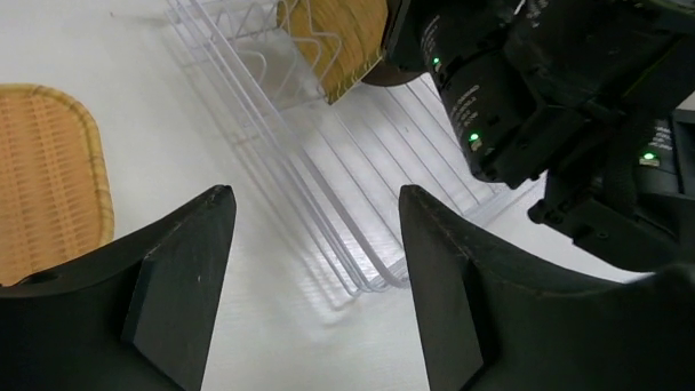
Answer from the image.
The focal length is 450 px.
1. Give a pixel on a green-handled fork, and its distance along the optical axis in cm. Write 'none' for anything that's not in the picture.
none
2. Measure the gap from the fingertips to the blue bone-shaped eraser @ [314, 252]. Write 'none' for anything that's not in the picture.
none
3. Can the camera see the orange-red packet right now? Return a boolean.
False
